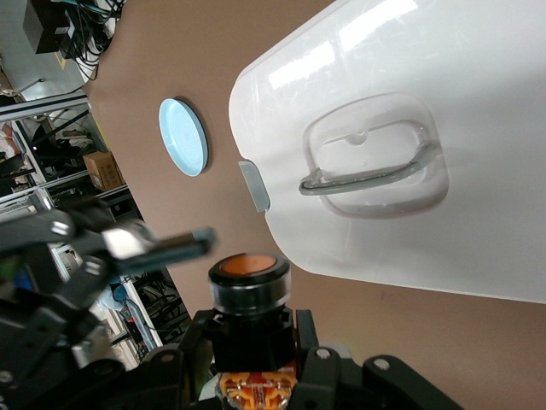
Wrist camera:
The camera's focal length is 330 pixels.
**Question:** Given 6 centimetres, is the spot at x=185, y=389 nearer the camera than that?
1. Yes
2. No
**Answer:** 2

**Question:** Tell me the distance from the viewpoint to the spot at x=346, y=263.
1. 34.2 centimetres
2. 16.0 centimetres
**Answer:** 1

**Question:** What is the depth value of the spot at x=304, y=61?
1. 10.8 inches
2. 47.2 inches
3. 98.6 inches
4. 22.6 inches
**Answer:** 1

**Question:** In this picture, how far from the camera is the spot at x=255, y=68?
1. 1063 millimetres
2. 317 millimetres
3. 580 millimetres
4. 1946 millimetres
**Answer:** 2

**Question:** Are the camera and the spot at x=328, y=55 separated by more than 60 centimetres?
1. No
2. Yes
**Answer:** 1

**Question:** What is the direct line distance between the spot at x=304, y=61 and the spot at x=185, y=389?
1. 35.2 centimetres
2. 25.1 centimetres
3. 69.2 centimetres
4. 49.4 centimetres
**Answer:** 2

